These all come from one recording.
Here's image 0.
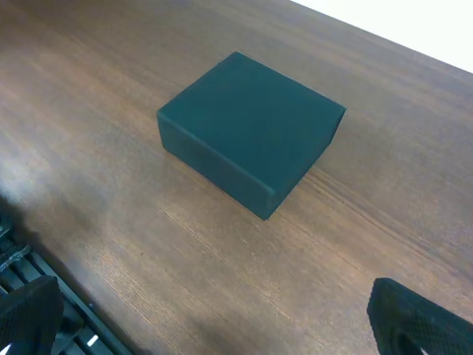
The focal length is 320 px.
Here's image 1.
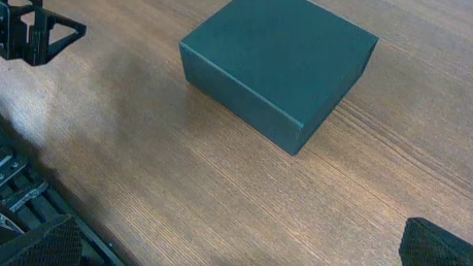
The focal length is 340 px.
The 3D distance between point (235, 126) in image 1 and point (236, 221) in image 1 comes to thirteen centimetres.
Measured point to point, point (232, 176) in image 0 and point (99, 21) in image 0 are fifty-four centimetres apart.
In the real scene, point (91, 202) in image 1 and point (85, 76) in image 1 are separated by twenty-one centimetres, point to point.
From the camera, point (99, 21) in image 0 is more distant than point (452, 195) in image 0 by twenty-one centimetres.
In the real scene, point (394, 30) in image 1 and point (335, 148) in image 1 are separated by twenty-six centimetres, point to point.
